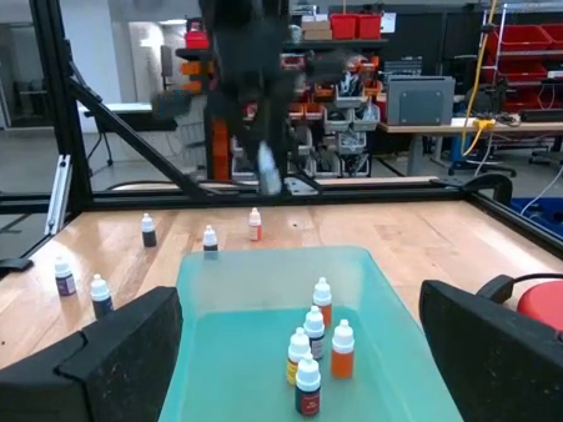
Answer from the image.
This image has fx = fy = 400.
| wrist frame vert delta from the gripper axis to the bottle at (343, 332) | 13.6 cm down |
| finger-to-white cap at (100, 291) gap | 34.3 cm |
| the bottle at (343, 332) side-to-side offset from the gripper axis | 5.3 cm to the right |
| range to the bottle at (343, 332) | 32.1 cm |
